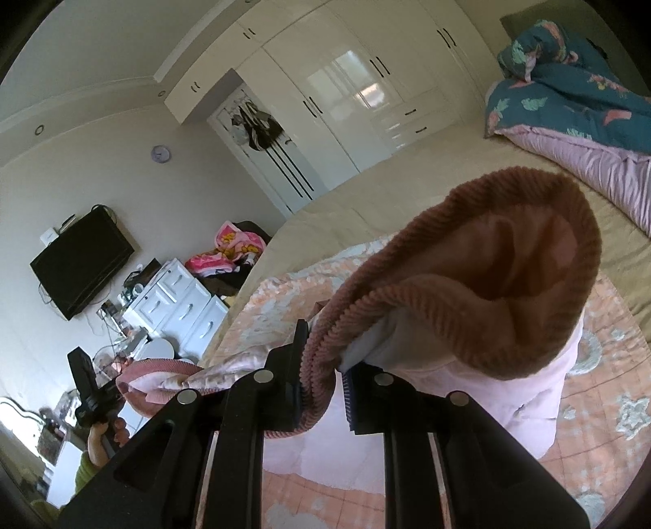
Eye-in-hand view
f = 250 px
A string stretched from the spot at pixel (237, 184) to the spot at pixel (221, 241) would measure 1.07 m.
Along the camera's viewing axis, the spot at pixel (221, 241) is 2.30 m out.
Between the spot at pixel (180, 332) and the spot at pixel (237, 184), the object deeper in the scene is the spot at pixel (237, 184).
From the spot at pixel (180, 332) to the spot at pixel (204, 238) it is 1.16 m.
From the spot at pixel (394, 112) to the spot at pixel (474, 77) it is 0.96 m.
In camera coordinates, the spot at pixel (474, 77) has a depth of 1.54 m.
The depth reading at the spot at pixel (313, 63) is 1.81 m.
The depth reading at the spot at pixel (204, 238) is 2.28 m.
